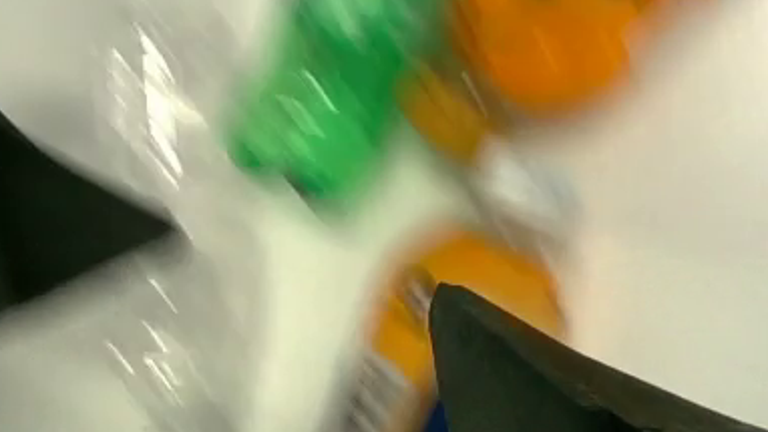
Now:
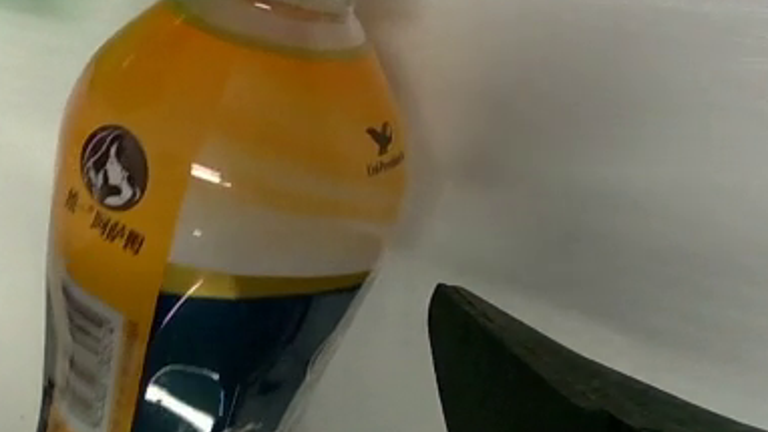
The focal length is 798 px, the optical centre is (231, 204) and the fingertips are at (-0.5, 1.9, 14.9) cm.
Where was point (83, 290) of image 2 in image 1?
[380, 356]
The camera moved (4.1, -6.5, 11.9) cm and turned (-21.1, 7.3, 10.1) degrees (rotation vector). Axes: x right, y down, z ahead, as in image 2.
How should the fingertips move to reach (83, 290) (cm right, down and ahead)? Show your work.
In image 1: (380, 356)
Lens distortion: small
Corrected for the turn = (380, 356) rotated by (21.1, -7.3, -10.1) degrees = (274, 40)
Disparity in y = 40 - 290 = -250 px
Pixels from centre = 40 - 204 = -164 px
Depth = (focal length × move down - pixels from centre × move ahead) / disparity = (798 × (-6.5) - (-164) × 11.9) / (-250) = (-5187 - (-1951.6)) / (-250) = -3235.4 / (-250) = 12.9 cm
Right of the camera = (x - centre x) × depth / focal length = (83 - 231) × 12.9 / 798 = -2.4 cm
Down from the camera = (y - centre y) × depth / focal length = (290 - 204) × 12.9 / 798 = 1.4 cm
From the fingertips = (right, down, depth) - fingertips = (-2.4, 1.4, 12.9) - (-0.5, 1.9, 14.9) = (-1.9, -0.5, -2.0) cm
Between the fingers? no
